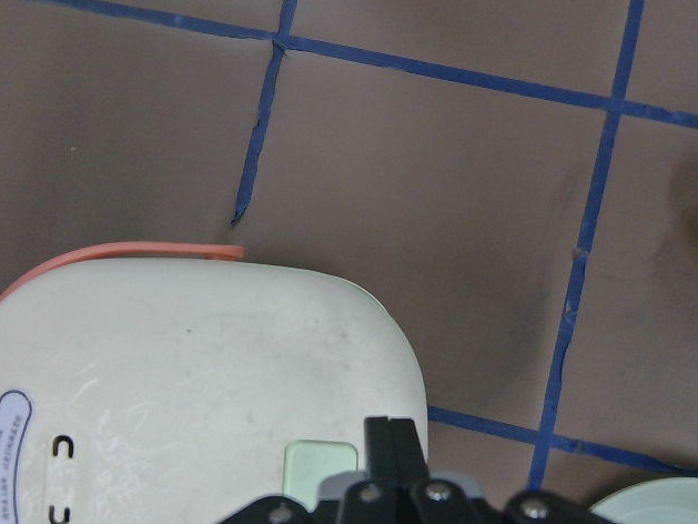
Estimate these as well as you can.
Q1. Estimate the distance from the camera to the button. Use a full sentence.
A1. The button is at a depth of 7.2 inches.

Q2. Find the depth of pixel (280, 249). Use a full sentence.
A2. Along the camera's viewing axis, pixel (280, 249) is 14.7 inches out.

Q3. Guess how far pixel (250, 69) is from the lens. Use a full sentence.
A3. The picture puts pixel (250, 69) at a depth of 14.9 inches.

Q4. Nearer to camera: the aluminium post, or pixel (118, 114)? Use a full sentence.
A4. No aluminium post in view, so I can't say.

